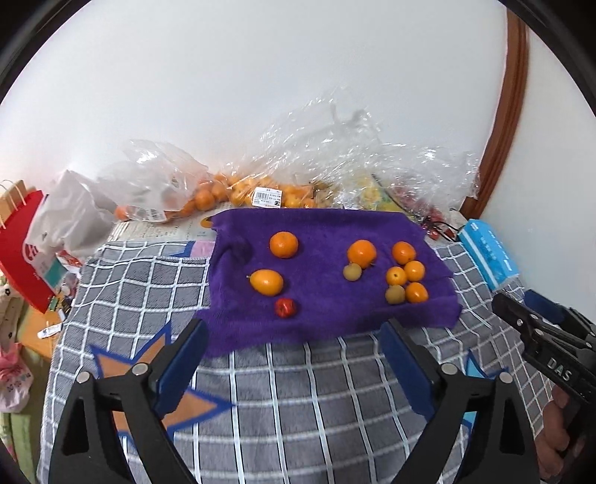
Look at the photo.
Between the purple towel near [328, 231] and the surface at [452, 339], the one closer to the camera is the surface at [452, 339].
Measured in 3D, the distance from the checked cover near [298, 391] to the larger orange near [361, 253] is 203 mm.
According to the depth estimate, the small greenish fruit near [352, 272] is 314 mm from the camera.
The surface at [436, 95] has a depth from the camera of 357 mm.
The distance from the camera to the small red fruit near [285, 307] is 259 mm.
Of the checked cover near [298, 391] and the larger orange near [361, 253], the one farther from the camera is the larger orange.
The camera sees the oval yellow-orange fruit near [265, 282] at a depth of 278 mm.
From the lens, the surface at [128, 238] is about 337 mm away.
